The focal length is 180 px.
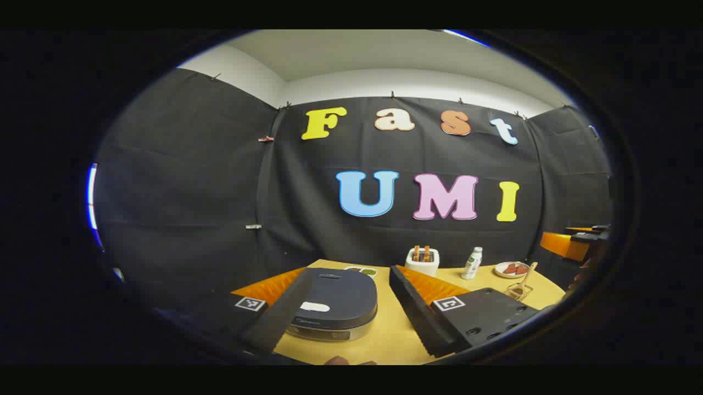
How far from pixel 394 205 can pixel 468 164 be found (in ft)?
1.654

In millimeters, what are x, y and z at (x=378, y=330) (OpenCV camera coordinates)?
(71, 395, 336)

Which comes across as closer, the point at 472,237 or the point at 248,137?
the point at 472,237

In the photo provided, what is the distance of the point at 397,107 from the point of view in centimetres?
93.3

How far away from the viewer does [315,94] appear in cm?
113.2

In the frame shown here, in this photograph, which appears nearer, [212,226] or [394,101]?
[212,226]

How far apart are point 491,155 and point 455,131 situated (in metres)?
0.279

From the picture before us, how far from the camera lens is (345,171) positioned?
968 millimetres

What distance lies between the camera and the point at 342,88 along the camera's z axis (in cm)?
108.5

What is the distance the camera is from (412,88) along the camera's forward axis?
37.53 inches

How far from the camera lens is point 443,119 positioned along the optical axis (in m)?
0.859

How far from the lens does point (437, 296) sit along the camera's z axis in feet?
0.266

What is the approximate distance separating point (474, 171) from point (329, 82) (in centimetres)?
129.7

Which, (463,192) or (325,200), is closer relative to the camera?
(463,192)

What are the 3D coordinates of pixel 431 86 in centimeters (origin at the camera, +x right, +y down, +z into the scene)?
(57.4, -92.7, 91.6)

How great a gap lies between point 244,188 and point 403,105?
1.158m

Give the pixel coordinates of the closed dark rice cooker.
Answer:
[335, 304]

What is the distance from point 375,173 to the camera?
3.052ft
